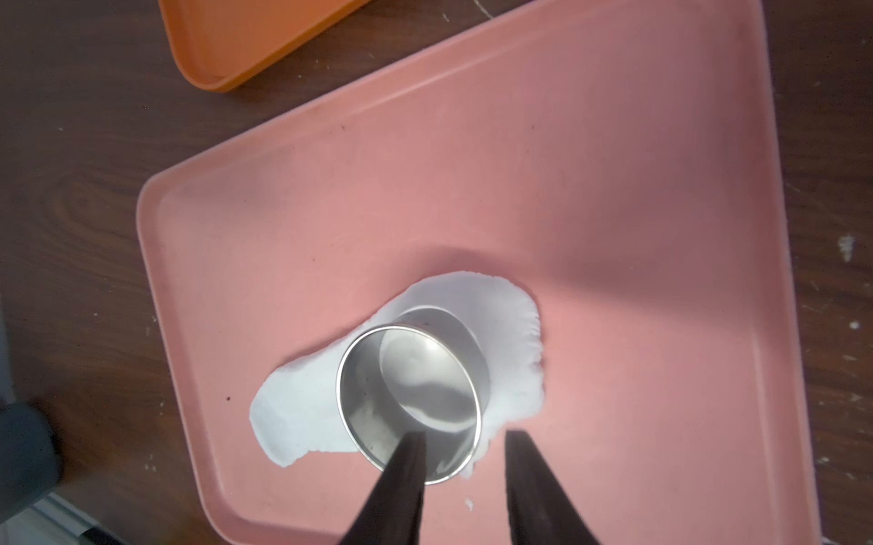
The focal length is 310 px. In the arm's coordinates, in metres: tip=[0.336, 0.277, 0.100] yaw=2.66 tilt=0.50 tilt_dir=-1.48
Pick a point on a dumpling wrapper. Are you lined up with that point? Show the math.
Dumpling wrapper: at (511, 341)
Spot straight below the gripper: (485, 363)
Gap right in the picture ≈ 0.014 m
Gap up in the picture ≈ 0.013 m
Picture right, in the arm's axes = (cos(yaw), sin(yaw)) = (cos(2.66), sin(2.66)) = (-0.886, 0.463)
Picture up, in the arm's axes = (-sin(yaw), cos(yaw)) = (-0.463, -0.886)
Move = gap right × picture right + gap up × picture up = 0.014 × (-0.886, 0.463) + 0.013 × (-0.463, -0.886) = (-0.018, -0.005) m
New position = tip + move = (0.336, 0.277) + (-0.018, -0.005) = (0.318, 0.272) m
Distance to move = √((-0.018)² + (-0.005)²) = 0.019 m
Lined up (within 0.02 m)? 0.019 < 0.02, so yes
